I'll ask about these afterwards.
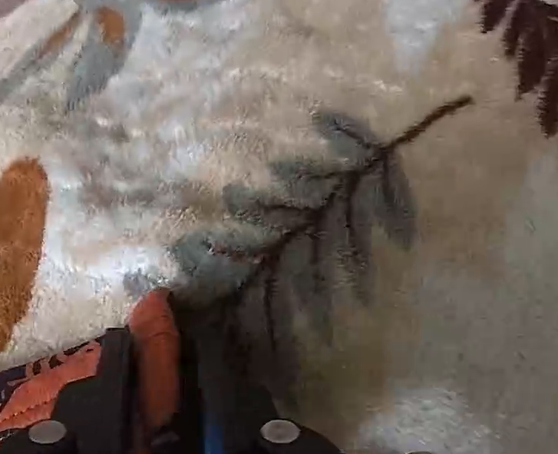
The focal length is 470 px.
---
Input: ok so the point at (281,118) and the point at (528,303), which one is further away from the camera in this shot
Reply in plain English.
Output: the point at (281,118)
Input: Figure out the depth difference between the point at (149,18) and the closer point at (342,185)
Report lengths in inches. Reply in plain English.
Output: I'd say 2.7 inches.
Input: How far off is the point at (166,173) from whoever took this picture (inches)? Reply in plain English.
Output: Estimated at 6.3 inches.
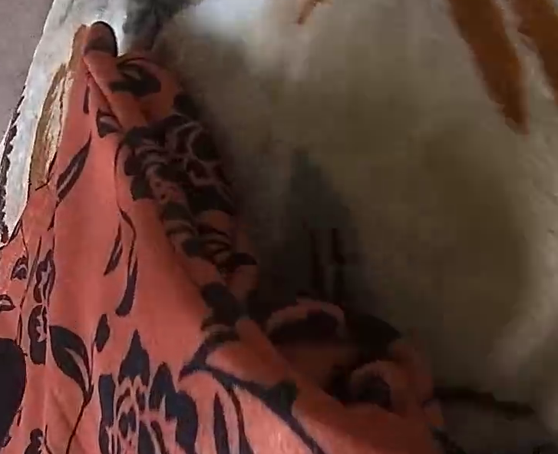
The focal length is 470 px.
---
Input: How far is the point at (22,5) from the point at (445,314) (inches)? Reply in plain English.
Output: About 20.1 inches apart.
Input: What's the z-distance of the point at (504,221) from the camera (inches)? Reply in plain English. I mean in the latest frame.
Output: That's 3.4 inches.
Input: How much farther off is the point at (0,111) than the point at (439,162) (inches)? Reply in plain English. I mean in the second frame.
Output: That's about 14.6 inches.
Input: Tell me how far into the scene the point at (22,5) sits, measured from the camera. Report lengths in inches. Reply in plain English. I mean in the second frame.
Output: Estimated at 16.3 inches.
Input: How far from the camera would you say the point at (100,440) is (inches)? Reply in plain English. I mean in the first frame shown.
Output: 3.0 inches or so.
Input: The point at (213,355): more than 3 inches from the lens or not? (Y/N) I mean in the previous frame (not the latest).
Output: Y
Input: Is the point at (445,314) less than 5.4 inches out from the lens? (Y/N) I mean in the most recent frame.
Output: Y
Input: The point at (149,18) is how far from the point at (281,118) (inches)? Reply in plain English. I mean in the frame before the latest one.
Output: Estimated: 4.1 inches.
